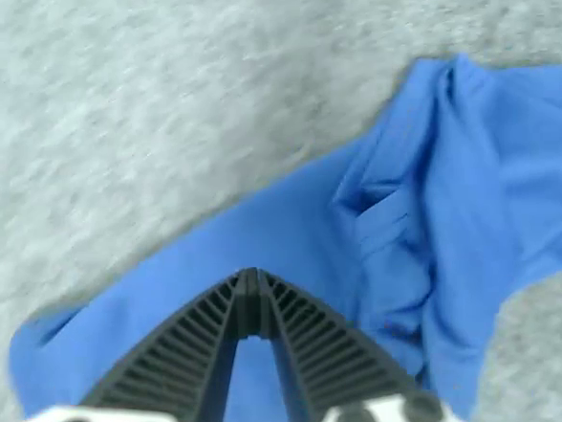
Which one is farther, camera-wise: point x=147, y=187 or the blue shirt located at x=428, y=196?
Point x=147, y=187.

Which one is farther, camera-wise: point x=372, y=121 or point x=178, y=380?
Point x=372, y=121.

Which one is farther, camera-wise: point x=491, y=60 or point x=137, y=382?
Point x=491, y=60.

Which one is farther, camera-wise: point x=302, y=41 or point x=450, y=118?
Point x=302, y=41.

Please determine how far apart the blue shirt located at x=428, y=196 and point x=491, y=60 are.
About 8.9 centimetres, straight-line.

